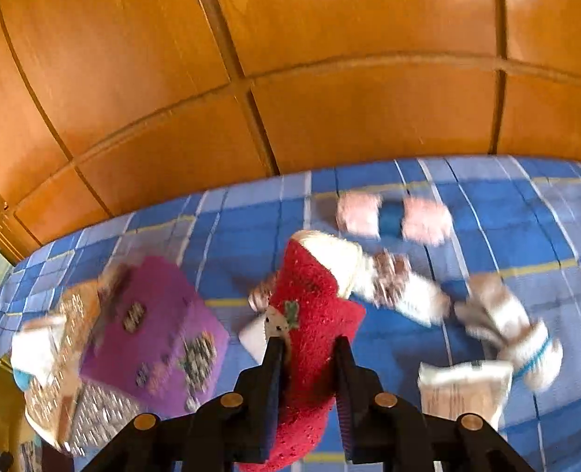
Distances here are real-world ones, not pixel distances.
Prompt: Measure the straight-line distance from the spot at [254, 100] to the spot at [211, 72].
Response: 8.0 cm

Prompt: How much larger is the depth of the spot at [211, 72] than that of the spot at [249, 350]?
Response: 10.1 cm

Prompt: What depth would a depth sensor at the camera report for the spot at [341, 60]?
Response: 33.5 cm

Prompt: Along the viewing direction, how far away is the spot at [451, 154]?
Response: 41.2 cm

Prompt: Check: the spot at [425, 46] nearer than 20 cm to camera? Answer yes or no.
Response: No

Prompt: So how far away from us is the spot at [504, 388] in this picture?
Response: 15.0 cm

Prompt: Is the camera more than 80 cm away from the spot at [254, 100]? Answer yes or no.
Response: No

